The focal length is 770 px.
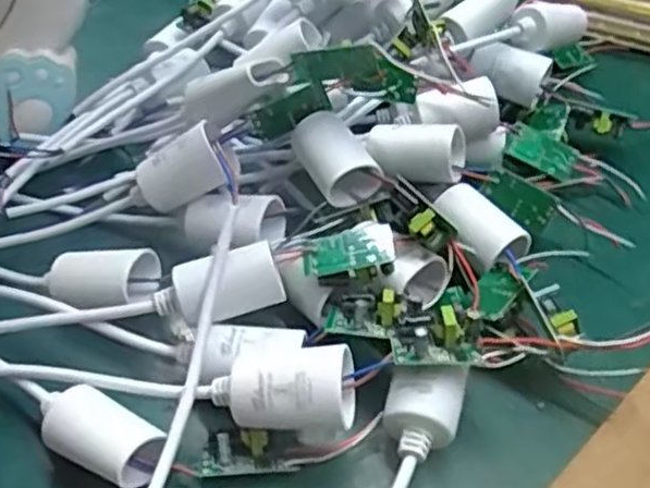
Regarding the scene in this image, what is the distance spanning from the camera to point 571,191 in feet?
1.323

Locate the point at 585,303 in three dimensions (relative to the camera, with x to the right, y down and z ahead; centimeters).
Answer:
(12.1, 2.7, 35.6)

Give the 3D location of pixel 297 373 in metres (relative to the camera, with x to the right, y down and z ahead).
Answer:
(-0.010, 0.047, 0.279)

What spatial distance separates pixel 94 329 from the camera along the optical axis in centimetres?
32.5

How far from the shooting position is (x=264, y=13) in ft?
1.519

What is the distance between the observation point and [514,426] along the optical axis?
312 mm

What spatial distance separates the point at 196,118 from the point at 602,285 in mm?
208

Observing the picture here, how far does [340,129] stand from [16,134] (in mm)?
198

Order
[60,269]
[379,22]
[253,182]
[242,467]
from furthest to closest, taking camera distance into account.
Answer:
[379,22], [253,182], [60,269], [242,467]

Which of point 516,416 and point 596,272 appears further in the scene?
point 596,272

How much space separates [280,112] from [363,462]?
163 mm

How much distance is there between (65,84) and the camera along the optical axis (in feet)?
1.428

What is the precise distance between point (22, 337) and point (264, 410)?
119 mm

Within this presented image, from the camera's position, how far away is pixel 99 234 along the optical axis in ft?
1.291

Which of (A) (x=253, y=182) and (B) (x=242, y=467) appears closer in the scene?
(B) (x=242, y=467)

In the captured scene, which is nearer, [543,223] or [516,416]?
[516,416]

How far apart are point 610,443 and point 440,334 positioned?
0.081m

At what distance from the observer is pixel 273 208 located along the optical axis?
0.364 meters

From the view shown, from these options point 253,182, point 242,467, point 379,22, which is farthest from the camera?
point 379,22

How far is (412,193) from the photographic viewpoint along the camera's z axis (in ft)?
1.060

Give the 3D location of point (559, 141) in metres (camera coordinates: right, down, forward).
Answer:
(0.127, -0.056, 0.418)

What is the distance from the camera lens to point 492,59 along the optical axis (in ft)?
1.422

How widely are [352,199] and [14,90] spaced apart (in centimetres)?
20.2
